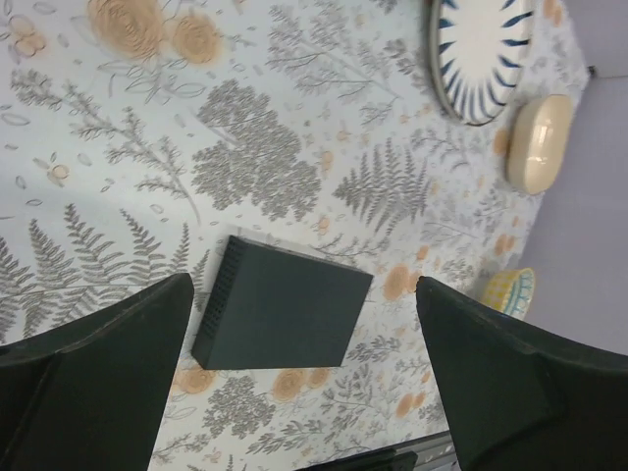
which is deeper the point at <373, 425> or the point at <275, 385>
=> point at <373, 425>
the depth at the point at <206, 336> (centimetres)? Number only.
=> 28.8
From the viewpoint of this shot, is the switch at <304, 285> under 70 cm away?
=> Yep.
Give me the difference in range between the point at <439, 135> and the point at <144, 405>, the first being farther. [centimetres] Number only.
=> 33.1
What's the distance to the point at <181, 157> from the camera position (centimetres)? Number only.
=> 25.5
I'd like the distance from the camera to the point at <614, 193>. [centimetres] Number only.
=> 66.7
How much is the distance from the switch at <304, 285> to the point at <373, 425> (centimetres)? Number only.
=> 30.2
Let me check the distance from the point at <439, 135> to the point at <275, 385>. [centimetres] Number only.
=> 32.4
